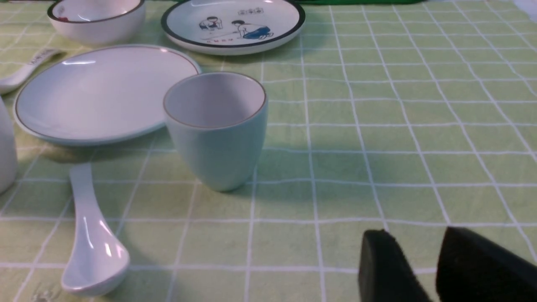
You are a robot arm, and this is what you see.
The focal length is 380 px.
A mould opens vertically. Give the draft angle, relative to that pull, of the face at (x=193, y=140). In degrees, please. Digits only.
4
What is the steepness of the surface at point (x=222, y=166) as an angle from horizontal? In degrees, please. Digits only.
80
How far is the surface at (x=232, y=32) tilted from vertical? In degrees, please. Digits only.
89
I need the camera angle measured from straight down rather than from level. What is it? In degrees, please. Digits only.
49
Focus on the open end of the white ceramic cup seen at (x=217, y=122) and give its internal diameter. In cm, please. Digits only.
6.9
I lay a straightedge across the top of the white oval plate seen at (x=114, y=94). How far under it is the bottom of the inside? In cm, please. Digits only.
1.6
